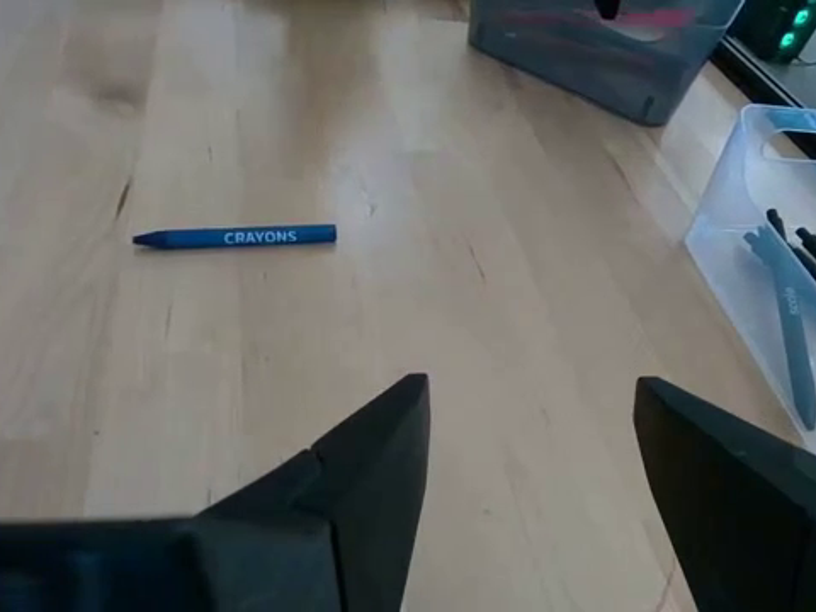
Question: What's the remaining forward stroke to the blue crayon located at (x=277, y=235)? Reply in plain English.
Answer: In the pointing direction, the distance still to close between the jaws and the blue crayon located at (x=277, y=235) is 164 millimeters.

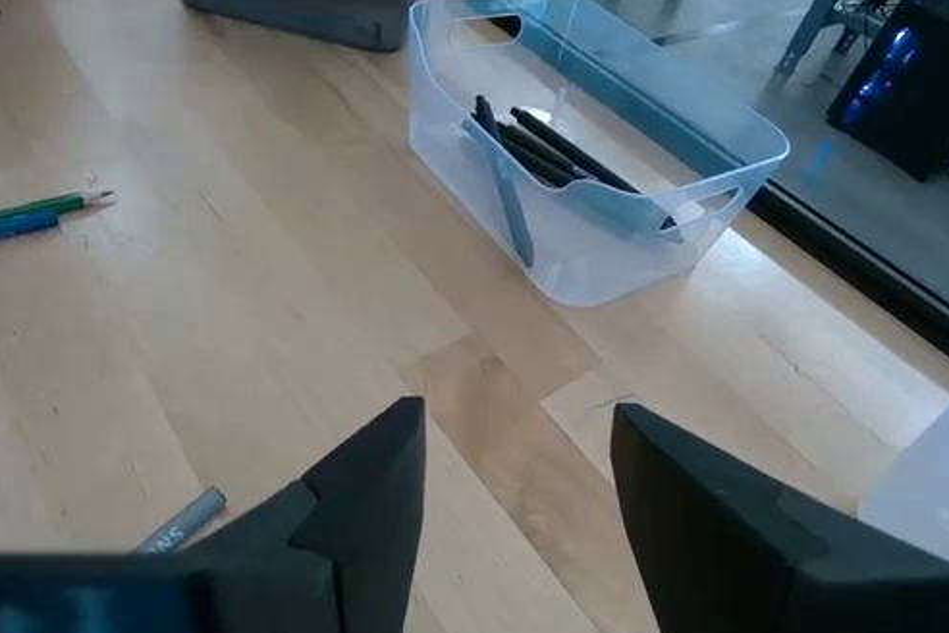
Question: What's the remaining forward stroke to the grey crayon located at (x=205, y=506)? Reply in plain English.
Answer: In the pointing direction, the distance still to close between the jaws and the grey crayon located at (x=205, y=506) is 94 millimeters.

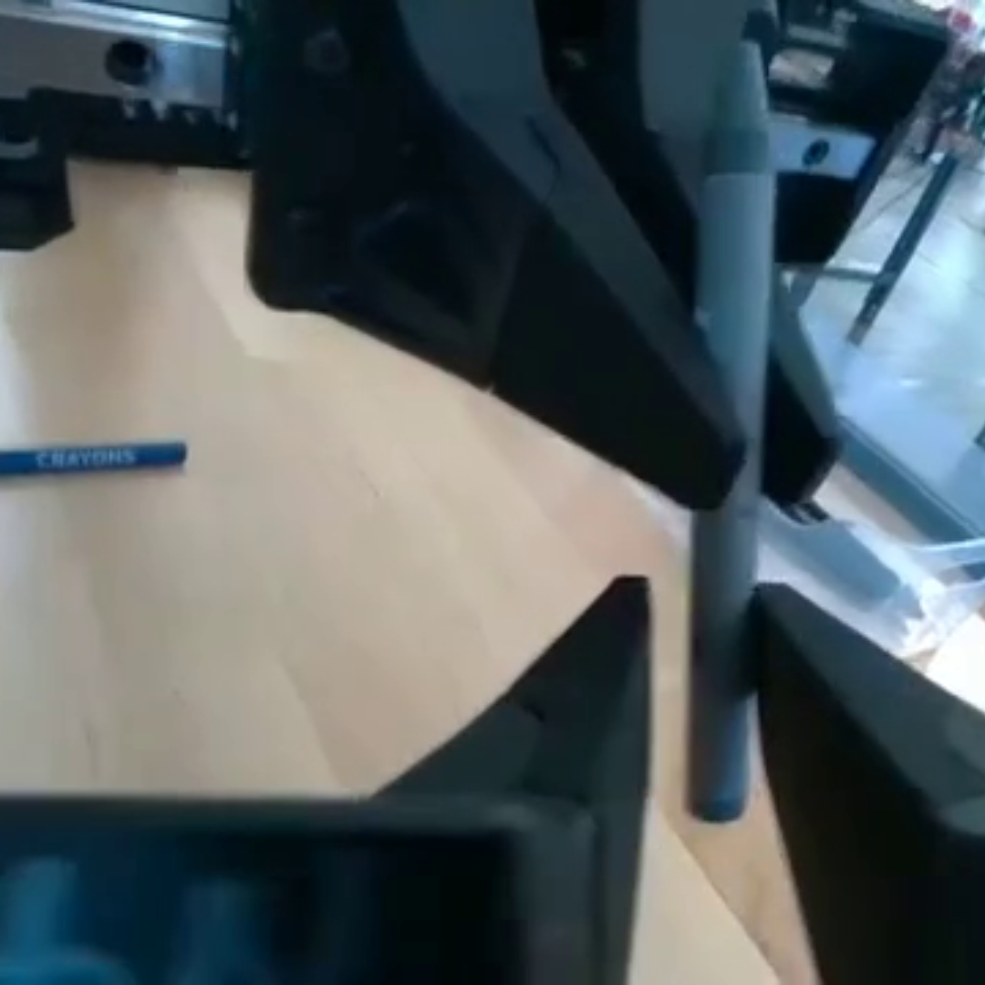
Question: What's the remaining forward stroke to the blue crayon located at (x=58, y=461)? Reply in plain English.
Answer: In the pointing direction, the distance still to close between the jaws and the blue crayon located at (x=58, y=461) is 211 millimeters.

